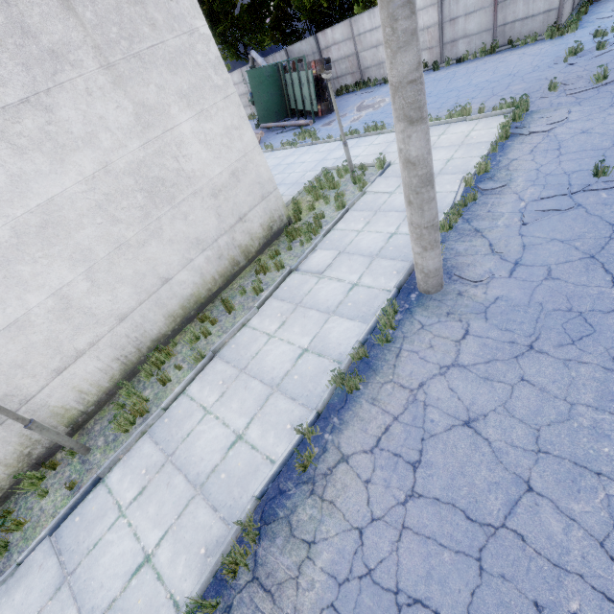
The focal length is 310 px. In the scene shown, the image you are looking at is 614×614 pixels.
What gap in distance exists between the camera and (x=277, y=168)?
15398 mm

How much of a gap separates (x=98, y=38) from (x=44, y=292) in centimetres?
486

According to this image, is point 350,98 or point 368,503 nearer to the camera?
point 368,503

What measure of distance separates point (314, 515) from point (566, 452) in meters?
3.19

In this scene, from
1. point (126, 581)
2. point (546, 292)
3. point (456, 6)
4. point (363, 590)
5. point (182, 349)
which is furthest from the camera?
point (456, 6)

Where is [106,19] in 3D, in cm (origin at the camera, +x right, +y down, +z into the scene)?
(-375, -539, 576)

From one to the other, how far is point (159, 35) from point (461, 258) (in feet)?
25.9

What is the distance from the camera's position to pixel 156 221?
718 centimetres

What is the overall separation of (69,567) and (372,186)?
11.3 meters

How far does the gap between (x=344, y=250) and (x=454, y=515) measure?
20.0ft

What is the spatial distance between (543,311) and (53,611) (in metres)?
8.65

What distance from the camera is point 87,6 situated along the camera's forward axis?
5.52 meters

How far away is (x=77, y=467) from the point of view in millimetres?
6156

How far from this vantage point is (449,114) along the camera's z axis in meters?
11.7

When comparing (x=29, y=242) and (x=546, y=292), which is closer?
(x=546, y=292)

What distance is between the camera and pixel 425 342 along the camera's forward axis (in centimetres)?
536

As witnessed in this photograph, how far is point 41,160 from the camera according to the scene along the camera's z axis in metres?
5.50

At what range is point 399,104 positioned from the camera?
3998 millimetres

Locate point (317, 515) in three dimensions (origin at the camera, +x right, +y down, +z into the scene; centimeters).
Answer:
(13, 277, 408)

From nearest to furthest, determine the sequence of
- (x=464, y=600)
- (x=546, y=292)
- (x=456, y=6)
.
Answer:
(x=464, y=600) < (x=546, y=292) < (x=456, y=6)

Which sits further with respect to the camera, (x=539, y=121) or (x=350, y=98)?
(x=350, y=98)

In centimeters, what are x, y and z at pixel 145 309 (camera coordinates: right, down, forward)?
(-390, 6, 741)

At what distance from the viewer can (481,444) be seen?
3.99 meters
